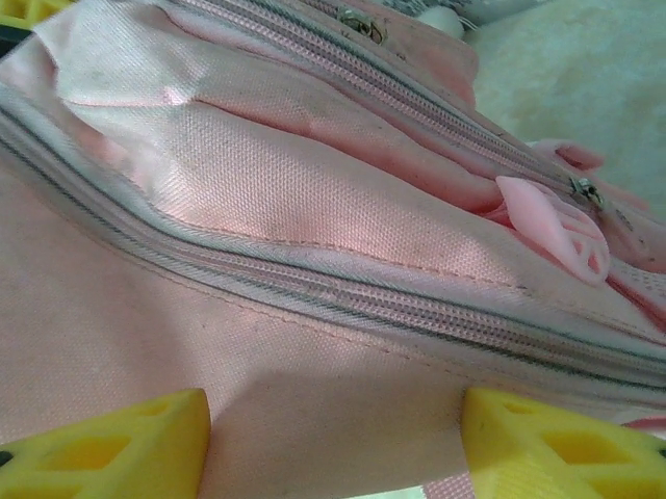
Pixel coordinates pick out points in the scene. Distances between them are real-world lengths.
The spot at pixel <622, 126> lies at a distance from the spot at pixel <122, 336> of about 46.2 centimetres.
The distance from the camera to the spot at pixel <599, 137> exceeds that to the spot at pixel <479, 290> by 30.5 centimetres.
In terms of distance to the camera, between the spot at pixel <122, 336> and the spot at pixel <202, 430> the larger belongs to the spot at pixel <122, 336>.
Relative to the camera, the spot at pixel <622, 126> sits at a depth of 39.1 centimetres.
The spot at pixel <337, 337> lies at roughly 10.0 centimetres from the camera.
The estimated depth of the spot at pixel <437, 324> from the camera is 9.8 centimetres.
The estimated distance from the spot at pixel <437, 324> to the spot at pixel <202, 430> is 5.8 centimetres.
